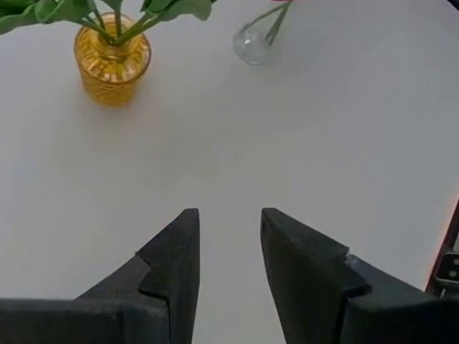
To reach the green leaf located at (196, 4), which way would the yellow vase located at (112, 65) need to slide across the image, right or left?
=> Right.
Is the stem located at (10, 4) on the right-hand or left-hand side of the green leaf located at (196, 4) in this picture?
=> Left.
With the camera as the reference point, is the green leaf located at (196, 4) closer or farther than the yellow vase located at (112, 65)?
=> Closer.
Does forward motion of 2.9 cm put the gripper's fingertips on the near side of the point level with the stem located at (10, 4)? Answer yes or no.
=> Yes.
